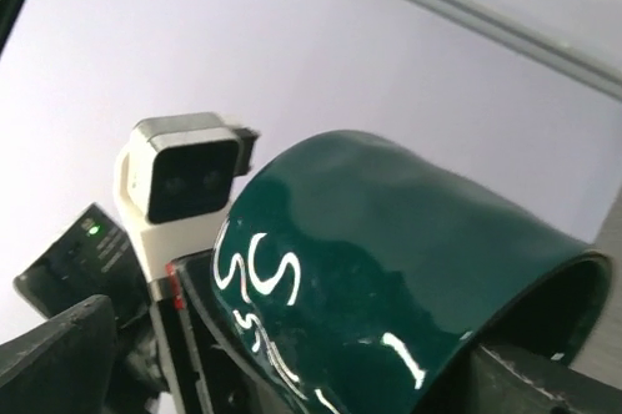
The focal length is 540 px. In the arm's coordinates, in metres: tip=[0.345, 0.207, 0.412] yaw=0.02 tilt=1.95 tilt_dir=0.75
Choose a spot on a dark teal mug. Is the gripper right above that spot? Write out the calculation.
Dark teal mug: at (384, 266)
Spot straight below the gripper: (262, 310)
Offset right in the picture ≈ 0.024 m
Offset up in the picture ≈ -0.030 m, ignoring height (the point only appears above the landing spot because of the viewpoint)
Picture right, in the arm's axes = (cos(yaw), sin(yaw)) = (cos(0.02), sin(0.02)) = (1.000, 0.020)
Picture up, in the arm's axes = (-sin(yaw), cos(yaw)) = (-0.020, 1.000)
Move = offset right · picture right + offset up · picture up = 0.024 · (1.000, 0.020) + (-0.030) · (-0.020, 1.000) = (0.025, -0.030) m
New position = tip + move = (0.345, 0.207) + (0.025, -0.030) = (0.370, 0.177) m
Distance to move = √(0.025² + (-0.030)²) = 0.039 m
Lined up (within 0.02 m)? 0.039 ≥ 0.02, so no
